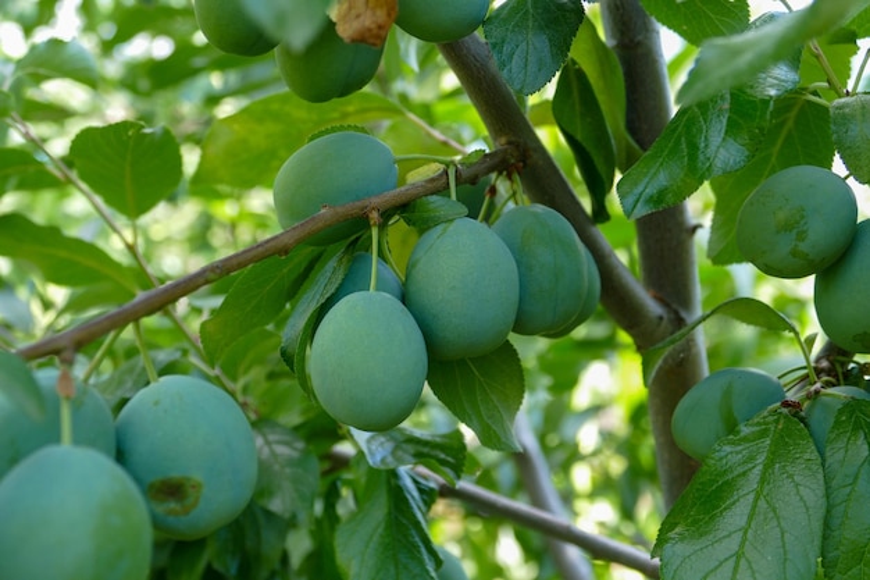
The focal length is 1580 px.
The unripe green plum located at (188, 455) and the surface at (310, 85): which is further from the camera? surface at (310, 85)
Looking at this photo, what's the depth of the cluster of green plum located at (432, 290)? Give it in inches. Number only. 17.5
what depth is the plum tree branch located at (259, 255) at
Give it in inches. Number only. 17.1
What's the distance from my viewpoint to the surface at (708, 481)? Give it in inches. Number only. 18.6
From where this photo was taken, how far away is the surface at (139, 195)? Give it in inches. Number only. 25.7
